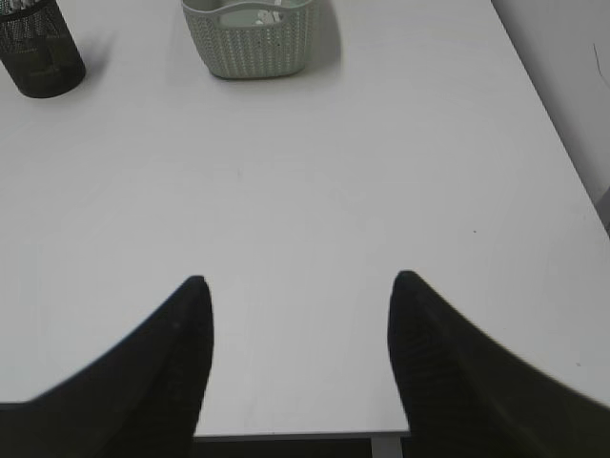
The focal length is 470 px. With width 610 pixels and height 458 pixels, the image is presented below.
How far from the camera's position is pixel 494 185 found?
43.7cm

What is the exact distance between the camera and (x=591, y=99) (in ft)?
1.543

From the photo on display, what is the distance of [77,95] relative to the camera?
0.527 metres

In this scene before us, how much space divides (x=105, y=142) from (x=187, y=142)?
0.084m

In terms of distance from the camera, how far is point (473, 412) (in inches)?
2.76

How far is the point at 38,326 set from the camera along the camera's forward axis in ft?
1.186

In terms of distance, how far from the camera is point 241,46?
1.624 ft

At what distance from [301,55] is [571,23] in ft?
0.945

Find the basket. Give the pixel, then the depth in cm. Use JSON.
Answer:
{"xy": [254, 44], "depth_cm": 49.4}

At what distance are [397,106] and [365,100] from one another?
3.6 centimetres

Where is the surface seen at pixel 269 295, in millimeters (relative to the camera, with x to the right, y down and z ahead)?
(-30, 67, 372)

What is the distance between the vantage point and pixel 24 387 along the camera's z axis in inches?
13.14

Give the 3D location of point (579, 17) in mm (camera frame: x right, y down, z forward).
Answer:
(281, -200, 487)

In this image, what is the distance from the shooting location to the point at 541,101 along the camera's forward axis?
1.790ft

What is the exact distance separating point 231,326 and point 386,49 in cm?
38.6

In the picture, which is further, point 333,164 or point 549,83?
point 549,83

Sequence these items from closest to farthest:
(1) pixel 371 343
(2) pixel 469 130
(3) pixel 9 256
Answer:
(1) pixel 371 343 < (3) pixel 9 256 < (2) pixel 469 130
